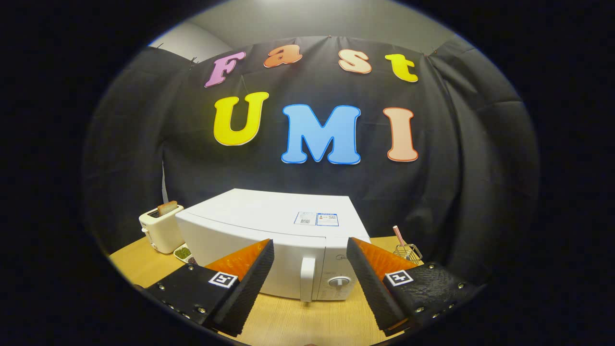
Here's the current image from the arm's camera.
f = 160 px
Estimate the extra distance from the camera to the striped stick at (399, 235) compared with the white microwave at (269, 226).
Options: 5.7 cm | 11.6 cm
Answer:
11.6 cm
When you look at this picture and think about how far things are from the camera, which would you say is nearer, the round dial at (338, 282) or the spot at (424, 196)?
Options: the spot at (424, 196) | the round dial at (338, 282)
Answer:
the round dial at (338, 282)
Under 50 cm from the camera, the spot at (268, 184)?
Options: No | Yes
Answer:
No
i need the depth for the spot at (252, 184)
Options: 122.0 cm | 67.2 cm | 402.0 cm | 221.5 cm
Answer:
67.2 cm
